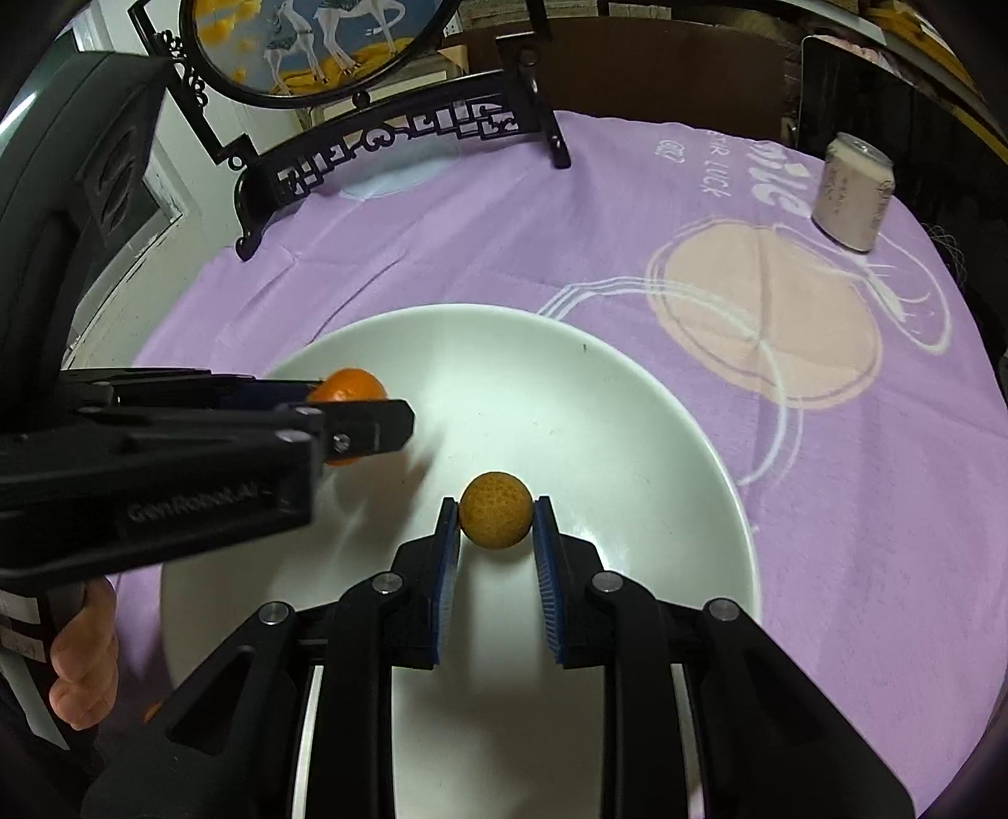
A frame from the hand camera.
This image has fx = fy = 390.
depth of the purple cloth
(A) 26.4 centimetres
(B) 15.3 centimetres
B
Edge to edge, how wide is the small brown fruit at (495,507)?
2.2 centimetres
How far away does the small brown fruit at (495,507) sit from the point where this was shot?
(A) 11.2 centimetres
(B) 7.8 centimetres
A
So how far away from us is the white plate in this picture?
(A) 7.3 centimetres
(B) 10.5 centimetres
B
